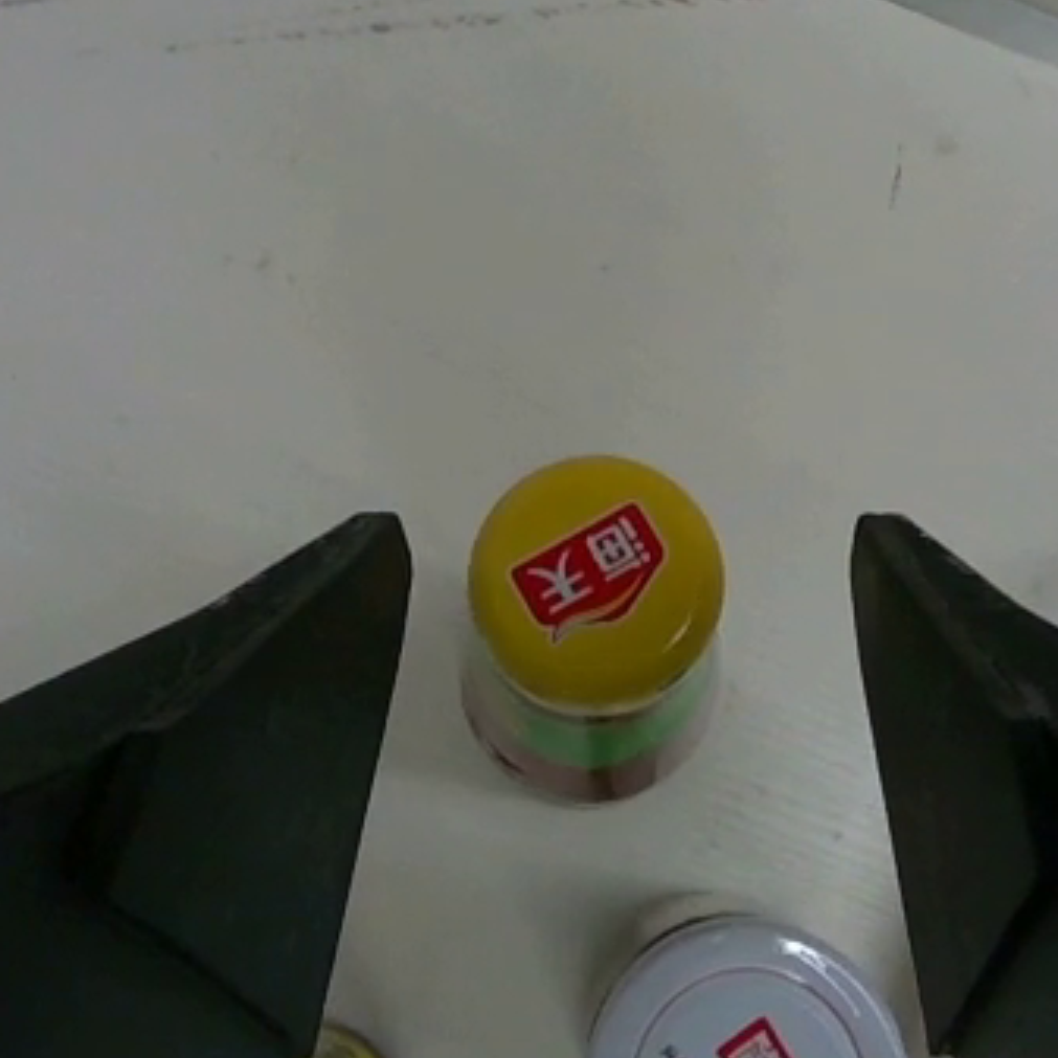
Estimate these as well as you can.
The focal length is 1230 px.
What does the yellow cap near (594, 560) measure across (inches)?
Approximately 1.3 inches

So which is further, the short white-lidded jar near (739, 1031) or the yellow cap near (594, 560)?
The short white-lidded jar

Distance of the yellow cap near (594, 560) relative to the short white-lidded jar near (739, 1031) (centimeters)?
Approximately 11.9 centimeters

